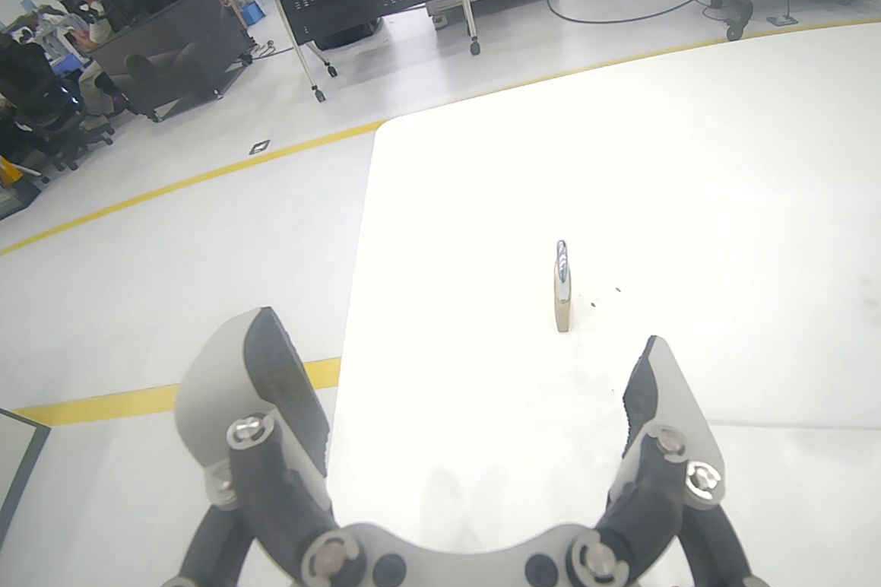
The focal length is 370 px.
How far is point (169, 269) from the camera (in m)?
1.696
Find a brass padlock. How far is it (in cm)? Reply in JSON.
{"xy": [563, 293], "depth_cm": 23.9}
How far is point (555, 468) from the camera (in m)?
0.225
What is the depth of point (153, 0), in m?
2.455
